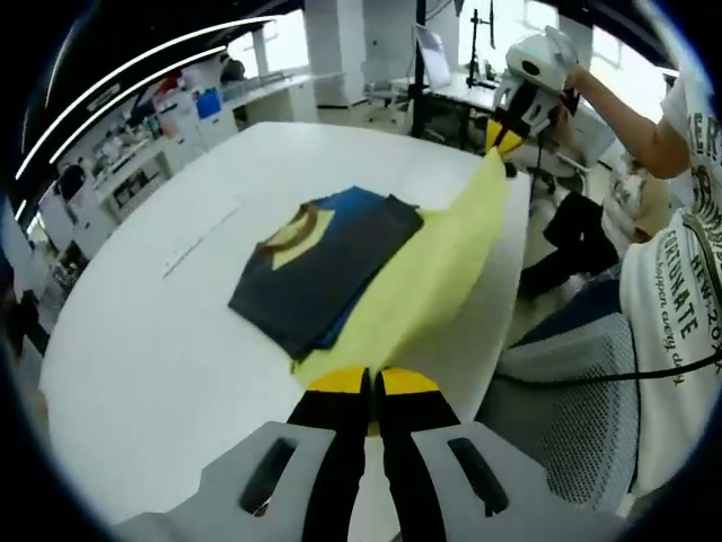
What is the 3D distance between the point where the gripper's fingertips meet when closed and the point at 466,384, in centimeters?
18.2

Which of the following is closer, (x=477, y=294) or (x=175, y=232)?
(x=477, y=294)

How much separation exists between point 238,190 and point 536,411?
0.700 metres

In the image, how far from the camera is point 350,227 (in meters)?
0.398

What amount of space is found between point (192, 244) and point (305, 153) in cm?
40.3

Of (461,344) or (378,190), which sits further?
(378,190)

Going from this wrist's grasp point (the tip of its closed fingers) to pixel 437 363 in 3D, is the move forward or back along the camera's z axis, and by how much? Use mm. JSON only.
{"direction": "forward", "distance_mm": 134}

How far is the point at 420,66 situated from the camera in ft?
2.026

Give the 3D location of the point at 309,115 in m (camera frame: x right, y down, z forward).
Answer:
(-0.808, -1.947, 2.618)

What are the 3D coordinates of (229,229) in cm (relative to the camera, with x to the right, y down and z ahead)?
(-29.3, -7.3, 42.9)

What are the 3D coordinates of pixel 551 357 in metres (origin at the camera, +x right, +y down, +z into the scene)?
(0.186, 0.095, 0.183)

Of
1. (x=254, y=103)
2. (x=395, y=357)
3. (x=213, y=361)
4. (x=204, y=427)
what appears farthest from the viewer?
(x=254, y=103)

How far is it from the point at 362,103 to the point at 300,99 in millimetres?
1685

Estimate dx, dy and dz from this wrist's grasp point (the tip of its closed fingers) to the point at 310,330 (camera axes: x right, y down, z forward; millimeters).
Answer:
(-73, 30, 159)

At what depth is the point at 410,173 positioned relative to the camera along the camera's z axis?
1.701 ft

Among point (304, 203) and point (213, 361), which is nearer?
point (213, 361)

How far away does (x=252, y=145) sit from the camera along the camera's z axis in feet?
2.404

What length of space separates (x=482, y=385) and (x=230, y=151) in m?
1.002

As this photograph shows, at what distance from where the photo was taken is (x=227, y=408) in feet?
0.723

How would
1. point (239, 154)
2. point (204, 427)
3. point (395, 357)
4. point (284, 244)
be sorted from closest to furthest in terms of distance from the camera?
point (395, 357) < point (204, 427) < point (284, 244) < point (239, 154)

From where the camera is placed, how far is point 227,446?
187 millimetres

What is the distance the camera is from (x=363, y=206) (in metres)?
0.428

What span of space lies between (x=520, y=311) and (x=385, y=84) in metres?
3.244

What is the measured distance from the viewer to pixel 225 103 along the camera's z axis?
2.108 m

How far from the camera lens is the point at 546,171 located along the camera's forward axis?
1233mm

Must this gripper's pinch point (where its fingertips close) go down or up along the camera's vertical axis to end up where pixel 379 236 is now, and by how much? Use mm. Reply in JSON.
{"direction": "up", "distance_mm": 96}

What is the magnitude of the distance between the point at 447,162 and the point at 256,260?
502 mm
